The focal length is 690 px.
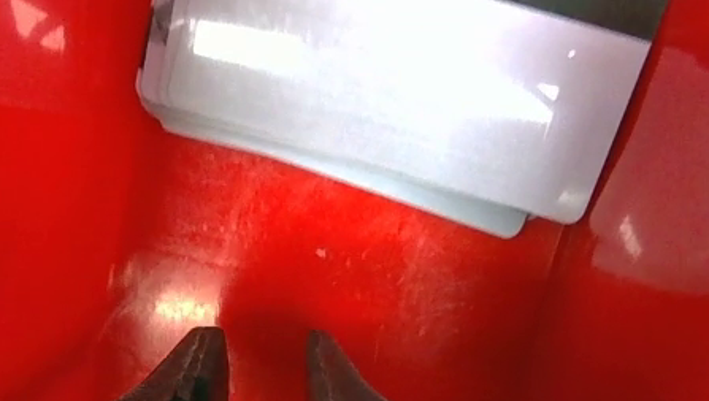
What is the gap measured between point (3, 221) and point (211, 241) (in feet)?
0.181

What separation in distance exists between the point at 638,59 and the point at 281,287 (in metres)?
0.085

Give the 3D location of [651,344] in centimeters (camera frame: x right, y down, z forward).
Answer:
(4.4, 2.2, 10.6)

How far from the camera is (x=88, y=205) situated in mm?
133

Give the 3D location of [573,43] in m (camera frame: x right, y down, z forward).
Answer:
(0.040, -0.028, 0.133)

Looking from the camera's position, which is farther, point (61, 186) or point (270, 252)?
point (270, 252)

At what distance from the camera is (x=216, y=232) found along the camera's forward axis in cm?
15.3

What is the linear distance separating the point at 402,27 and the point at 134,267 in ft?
0.260

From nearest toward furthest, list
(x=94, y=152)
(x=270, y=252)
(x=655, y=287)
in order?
(x=655, y=287) < (x=94, y=152) < (x=270, y=252)

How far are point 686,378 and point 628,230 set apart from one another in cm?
3.3

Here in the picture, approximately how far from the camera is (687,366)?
9.6 centimetres

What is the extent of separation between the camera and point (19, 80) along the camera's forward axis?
0.100 meters

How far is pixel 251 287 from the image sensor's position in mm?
155

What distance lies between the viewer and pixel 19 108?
10.2cm

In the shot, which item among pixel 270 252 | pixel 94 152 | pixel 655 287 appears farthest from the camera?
pixel 270 252

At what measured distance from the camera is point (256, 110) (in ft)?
0.451

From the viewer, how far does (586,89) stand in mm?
134

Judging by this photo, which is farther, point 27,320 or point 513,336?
point 513,336

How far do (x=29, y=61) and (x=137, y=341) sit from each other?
78 millimetres

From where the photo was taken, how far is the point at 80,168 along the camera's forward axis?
12.6 cm

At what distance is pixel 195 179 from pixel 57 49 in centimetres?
4.8

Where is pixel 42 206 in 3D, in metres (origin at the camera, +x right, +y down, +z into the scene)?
(-0.054, 0.001, 0.115)

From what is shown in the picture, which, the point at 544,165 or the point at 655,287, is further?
the point at 544,165
